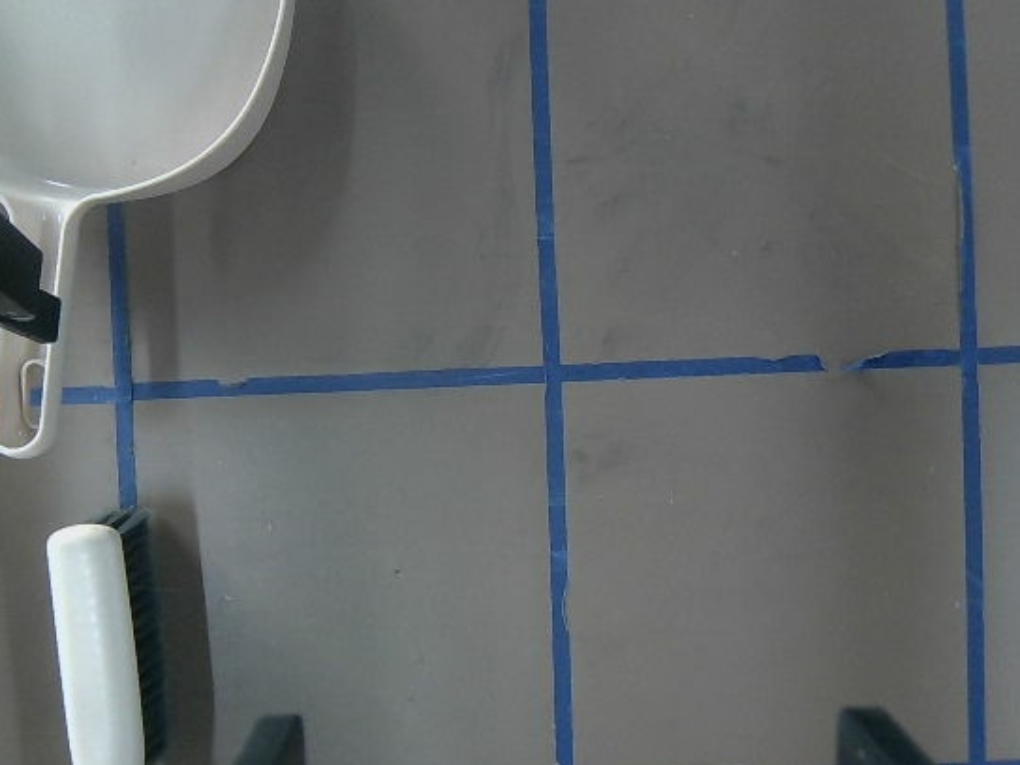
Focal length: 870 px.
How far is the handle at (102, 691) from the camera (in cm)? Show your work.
Real span ≈ 3.5 cm
Edges: (65, 696), (137, 688)
Span in the image = sqrt((137 - 65)^2 + (696 - 688)^2) = 72 px
Distance = focal length * real span / span in the image = 870 * 3.5 / 72 = 42.3 cm
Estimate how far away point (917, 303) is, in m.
0.49
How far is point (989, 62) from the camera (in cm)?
48.7
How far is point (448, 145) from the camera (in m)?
0.49
